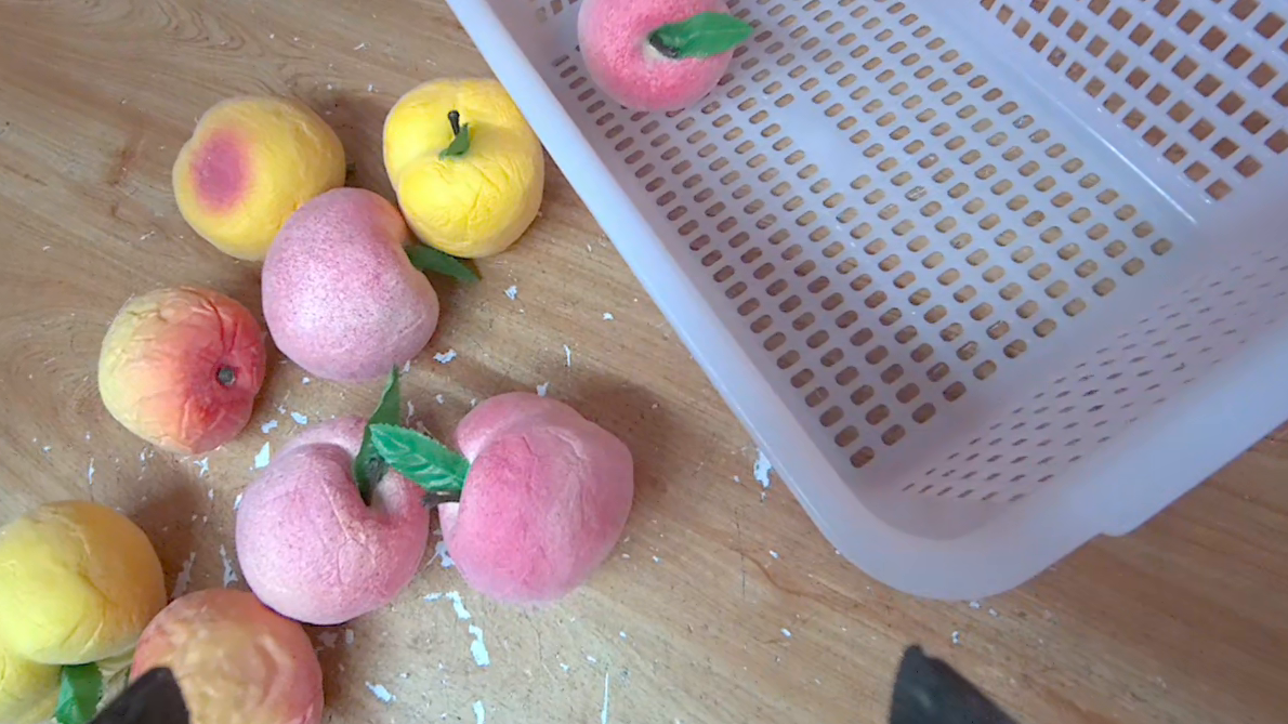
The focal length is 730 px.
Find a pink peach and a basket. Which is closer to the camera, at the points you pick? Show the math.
Pink peach: pixel (329, 549), depth: about 26.5 cm
Basket: pixel (1108, 143), depth: about 33.4 cm
Depths: 26.5 < 33.4
Closer to the camera: pink peach
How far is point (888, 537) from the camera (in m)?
0.200
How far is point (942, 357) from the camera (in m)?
0.312
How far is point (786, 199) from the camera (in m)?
0.355
